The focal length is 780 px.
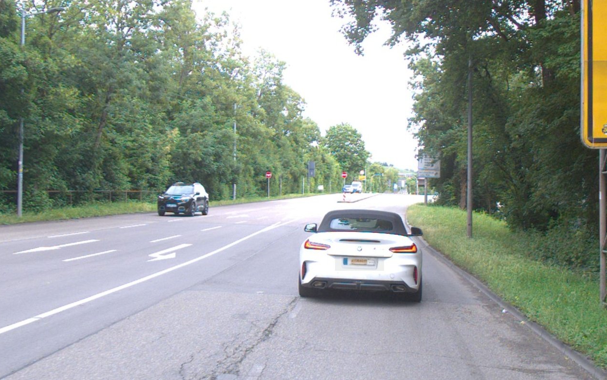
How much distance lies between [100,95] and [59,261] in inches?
789

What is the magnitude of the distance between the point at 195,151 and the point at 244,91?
23049 millimetres

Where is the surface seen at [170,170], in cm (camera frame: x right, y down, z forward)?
(-902, -129, 5231)

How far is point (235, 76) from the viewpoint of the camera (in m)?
66.8

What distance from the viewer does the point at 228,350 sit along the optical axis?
748 cm

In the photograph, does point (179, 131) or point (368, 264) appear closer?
point (368, 264)

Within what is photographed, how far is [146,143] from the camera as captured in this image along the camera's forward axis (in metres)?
47.3

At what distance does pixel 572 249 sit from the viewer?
640 inches

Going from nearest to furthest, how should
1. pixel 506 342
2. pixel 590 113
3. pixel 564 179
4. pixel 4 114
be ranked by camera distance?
pixel 506 342
pixel 590 113
pixel 564 179
pixel 4 114

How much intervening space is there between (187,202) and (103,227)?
10795 mm

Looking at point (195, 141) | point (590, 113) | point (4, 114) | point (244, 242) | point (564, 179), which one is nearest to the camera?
point (590, 113)

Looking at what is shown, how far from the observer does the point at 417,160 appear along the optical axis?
67271mm

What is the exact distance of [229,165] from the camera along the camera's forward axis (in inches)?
2445

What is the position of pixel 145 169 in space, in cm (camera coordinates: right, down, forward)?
(-953, -119, 4664)

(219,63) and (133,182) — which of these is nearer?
(133,182)

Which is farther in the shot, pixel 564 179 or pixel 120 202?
pixel 120 202

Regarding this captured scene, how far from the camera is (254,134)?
73.6 meters

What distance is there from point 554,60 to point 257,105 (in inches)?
2515

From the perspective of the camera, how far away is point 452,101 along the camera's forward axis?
24930 mm

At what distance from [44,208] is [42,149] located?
2338 mm

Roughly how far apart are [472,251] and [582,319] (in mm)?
8562

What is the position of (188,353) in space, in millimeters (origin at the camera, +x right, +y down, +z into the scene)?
(-1104, 1490, 7390)

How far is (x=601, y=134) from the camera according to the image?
9485 millimetres
